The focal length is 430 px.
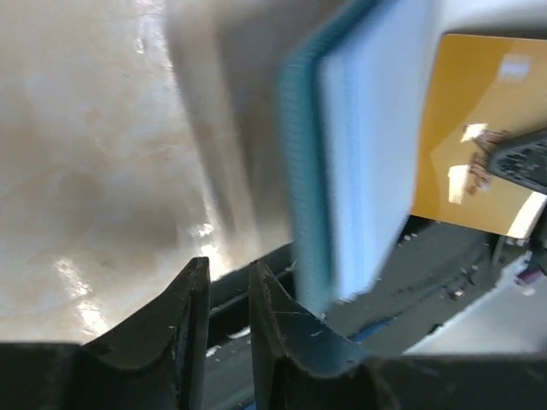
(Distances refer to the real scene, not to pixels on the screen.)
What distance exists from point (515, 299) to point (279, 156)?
13.86 inches

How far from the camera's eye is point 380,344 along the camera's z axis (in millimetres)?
282

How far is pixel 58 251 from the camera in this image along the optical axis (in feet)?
0.404

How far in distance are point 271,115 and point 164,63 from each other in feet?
0.141

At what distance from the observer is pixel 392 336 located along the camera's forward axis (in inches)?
11.32

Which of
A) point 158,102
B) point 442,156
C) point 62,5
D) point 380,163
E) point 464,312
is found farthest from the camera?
point 464,312

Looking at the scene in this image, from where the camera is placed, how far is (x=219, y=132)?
0.137 metres

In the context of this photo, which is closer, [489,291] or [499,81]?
[499,81]

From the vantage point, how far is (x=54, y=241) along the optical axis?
12.0 centimetres

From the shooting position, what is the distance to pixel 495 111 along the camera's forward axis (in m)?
0.175

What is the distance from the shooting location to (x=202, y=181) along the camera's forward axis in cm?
14.2

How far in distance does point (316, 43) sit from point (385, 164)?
0.056 meters

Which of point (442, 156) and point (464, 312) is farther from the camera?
point (464, 312)

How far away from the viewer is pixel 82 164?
0.115 meters

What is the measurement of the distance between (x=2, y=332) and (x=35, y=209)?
45 mm

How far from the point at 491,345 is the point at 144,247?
417 mm

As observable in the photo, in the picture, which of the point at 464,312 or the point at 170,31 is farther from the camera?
the point at 464,312

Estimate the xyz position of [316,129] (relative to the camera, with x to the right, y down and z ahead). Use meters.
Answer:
(0.011, -0.020, 0.117)

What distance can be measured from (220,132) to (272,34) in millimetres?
33

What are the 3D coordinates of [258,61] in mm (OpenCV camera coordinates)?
(-5, -44, 133)

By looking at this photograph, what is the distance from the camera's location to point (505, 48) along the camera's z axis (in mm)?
165

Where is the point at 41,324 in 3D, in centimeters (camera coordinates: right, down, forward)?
(-7.6, 3.9, 13.2)

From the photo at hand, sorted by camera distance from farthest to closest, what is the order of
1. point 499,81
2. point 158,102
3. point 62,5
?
point 499,81
point 158,102
point 62,5
